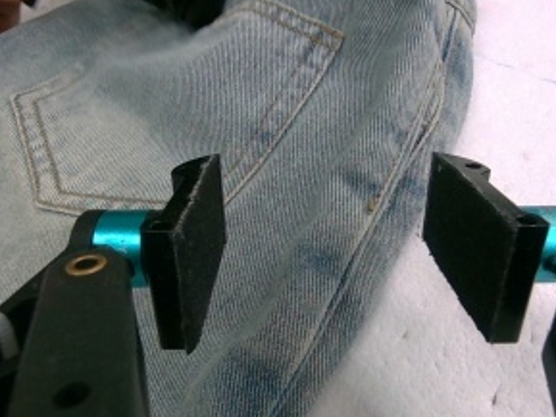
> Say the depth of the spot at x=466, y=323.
Around 127 mm.
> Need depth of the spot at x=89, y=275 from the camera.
Maybe 71 mm.
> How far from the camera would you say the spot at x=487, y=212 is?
It's about 80 mm away.
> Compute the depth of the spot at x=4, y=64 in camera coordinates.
I'd say 189 mm.
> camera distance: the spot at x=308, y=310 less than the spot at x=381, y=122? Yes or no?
yes
